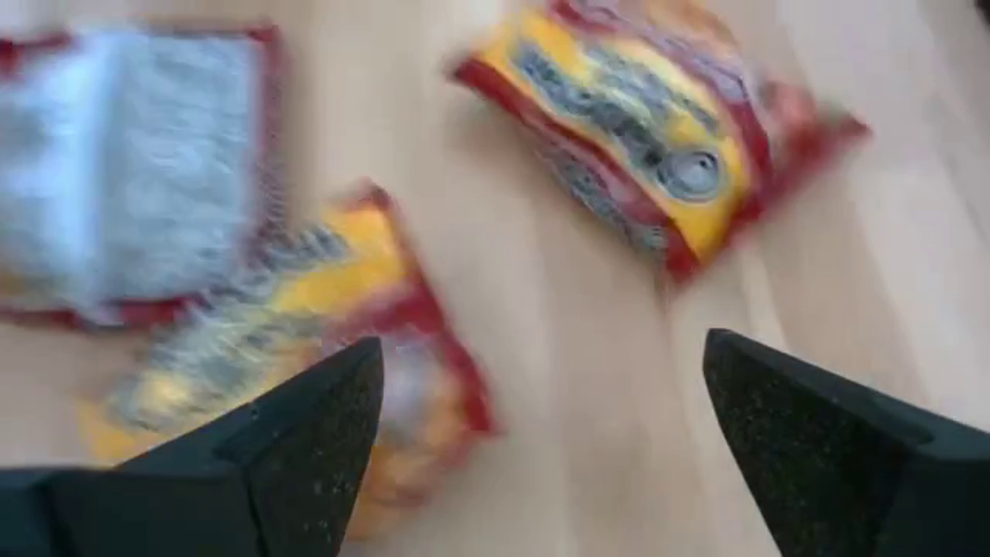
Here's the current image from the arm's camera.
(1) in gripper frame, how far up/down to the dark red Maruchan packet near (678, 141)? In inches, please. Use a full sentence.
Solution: The TCP, moving up or down in the gripper's own frame to center on the dark red Maruchan packet near (678, 141), needs to go 1.5 in up.
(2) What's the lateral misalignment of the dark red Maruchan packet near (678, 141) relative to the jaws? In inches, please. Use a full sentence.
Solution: The left/right gap between the gripper fingers and the dark red Maruchan packet near (678, 141) measures 2.2 in right.
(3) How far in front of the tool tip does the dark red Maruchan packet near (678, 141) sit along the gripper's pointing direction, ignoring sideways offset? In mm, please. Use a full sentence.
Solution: The fingertips would draw even with the dark red Maruchan packet near (678, 141) after a forward move of 89 mm.
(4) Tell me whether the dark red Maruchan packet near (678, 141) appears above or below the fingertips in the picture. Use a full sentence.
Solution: The dark red Maruchan packet near (678, 141) appears above the fingertips in the picture.
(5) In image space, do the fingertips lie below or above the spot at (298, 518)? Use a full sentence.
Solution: In the picture, the fingertips are above the spot at (298, 518).
